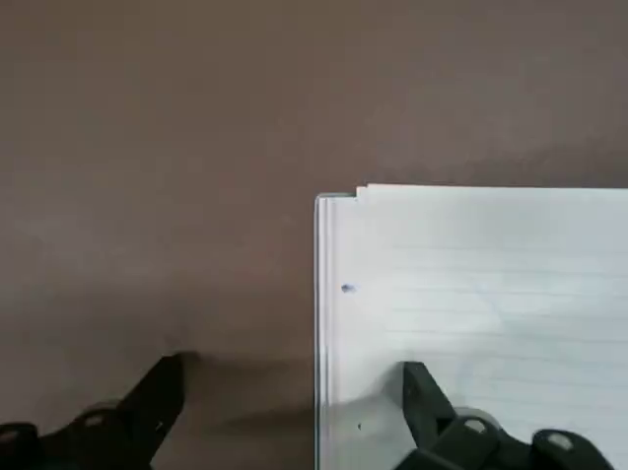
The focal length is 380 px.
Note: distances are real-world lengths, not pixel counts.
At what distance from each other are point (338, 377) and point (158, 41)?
5.79 inches

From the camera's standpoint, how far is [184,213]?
5.83 inches

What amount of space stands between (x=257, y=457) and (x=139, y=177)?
0.118 metres

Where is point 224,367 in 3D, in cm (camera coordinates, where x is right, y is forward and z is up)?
(-3.5, 14.7, -5.1)

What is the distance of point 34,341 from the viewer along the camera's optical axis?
14.8 cm

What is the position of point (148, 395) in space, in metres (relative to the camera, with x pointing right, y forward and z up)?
(-0.049, 0.113, -0.048)

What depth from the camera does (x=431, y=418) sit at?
0.105 metres

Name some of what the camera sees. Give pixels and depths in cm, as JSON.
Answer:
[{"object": "notebook", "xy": [481, 314], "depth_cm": 14.1}]

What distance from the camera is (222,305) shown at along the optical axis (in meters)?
0.147

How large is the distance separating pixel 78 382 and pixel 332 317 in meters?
0.103

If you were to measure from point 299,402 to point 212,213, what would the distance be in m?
0.080

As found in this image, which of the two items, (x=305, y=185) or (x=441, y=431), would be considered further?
(x=305, y=185)

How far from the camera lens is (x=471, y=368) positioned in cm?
14.1

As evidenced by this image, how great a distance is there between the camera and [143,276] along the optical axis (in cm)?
14.8

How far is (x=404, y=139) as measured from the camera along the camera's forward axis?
147 mm

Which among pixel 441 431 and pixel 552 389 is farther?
pixel 552 389

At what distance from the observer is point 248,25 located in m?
0.149
